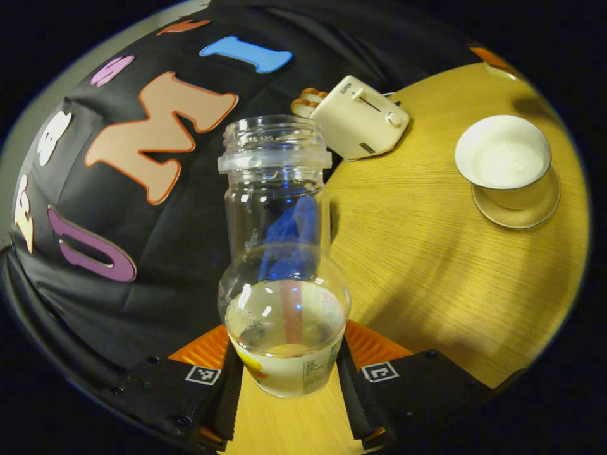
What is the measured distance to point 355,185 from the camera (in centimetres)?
39.4

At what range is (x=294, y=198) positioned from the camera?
7.4cm

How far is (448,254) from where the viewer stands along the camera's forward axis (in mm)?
147

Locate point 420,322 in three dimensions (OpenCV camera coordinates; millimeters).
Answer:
(99, 88, 130)

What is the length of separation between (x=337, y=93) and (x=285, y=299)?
1.075 ft

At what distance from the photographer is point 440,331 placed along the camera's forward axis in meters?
0.109

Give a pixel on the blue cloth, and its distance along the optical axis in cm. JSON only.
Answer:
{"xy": [293, 239], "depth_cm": 7.8}

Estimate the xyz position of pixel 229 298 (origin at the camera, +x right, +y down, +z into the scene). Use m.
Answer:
(-0.032, 0.035, 0.079)

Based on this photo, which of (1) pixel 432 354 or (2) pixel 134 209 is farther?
(2) pixel 134 209

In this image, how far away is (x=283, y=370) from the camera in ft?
0.251

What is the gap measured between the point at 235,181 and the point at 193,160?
0.400 metres

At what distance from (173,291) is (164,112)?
51.4 centimetres

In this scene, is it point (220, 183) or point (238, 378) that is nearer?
point (238, 378)

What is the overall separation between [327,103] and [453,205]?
0.805ft

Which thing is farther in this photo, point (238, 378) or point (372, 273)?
point (372, 273)

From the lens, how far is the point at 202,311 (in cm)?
47.0

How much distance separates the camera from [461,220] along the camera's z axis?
15.1 cm

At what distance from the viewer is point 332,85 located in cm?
40.9
